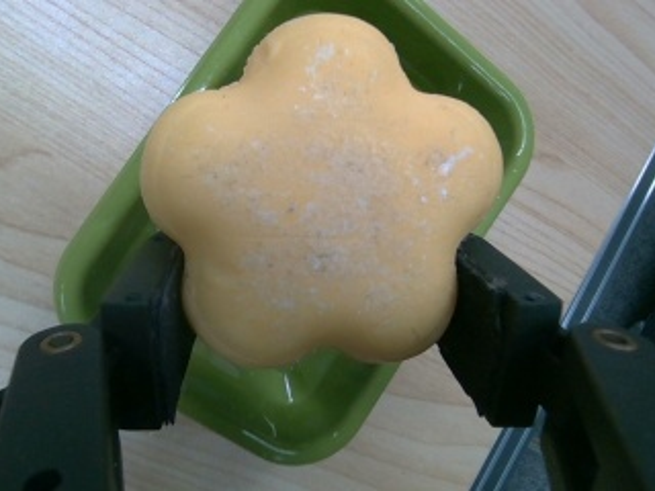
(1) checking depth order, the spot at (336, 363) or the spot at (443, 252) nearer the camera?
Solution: spot at (443, 252)
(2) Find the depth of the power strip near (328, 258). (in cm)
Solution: power strip not found
